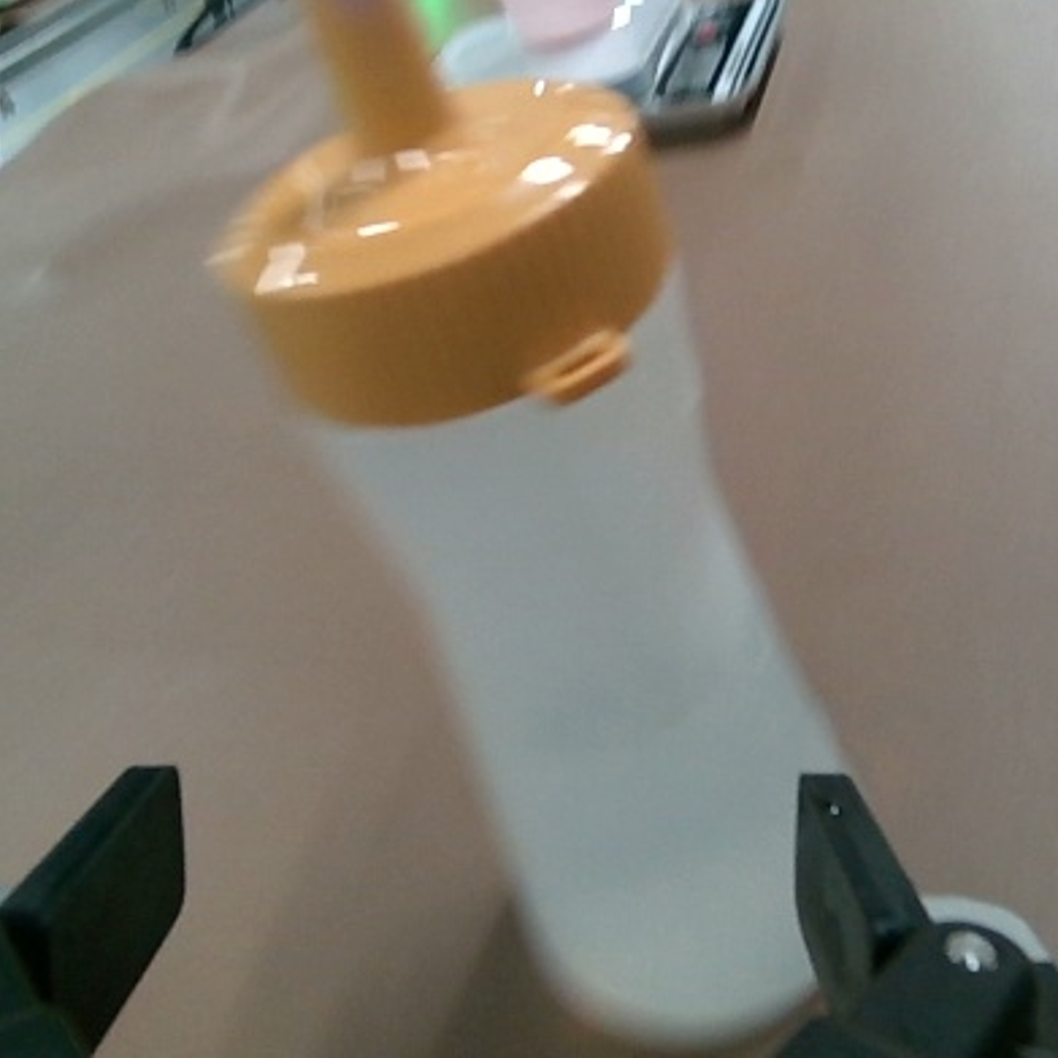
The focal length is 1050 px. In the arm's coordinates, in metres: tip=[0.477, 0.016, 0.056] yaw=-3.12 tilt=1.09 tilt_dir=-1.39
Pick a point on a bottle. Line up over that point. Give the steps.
Bottle: at (564, 656)
Going straight down, the gripper lands at: (604, 975)
Gap right in the picture ≈ 0.012 m (as if seen from straight overhead; perspective puts the point's pixel left of the landing spot)
Gap up in the picture ≈ 0.020 m
Picture right, in the arm's axes = (cos(yaw), sin(yaw)) = (cos(-3.12), sin(-3.12)) = (-1.000, -0.022)
Picture up, in the arm's axes = (-sin(yaw), cos(yaw)) = (0.022, -1.000)
Move = gap right × picture right + gap up × picture up = 0.012 × (-1.000, -0.022) + 0.020 × (0.022, -1.000) = (-0.012, -0.020) m
New position = tip + move = (0.477, 0.016) + (-0.012, -0.020) = (0.465, -0.004) m
Length of the move = √((-0.012)² + (-0.020)²) = 0.023 m
Lined up to begin with (within 0.02 m)? 0.023 ≥ 0.02, so no
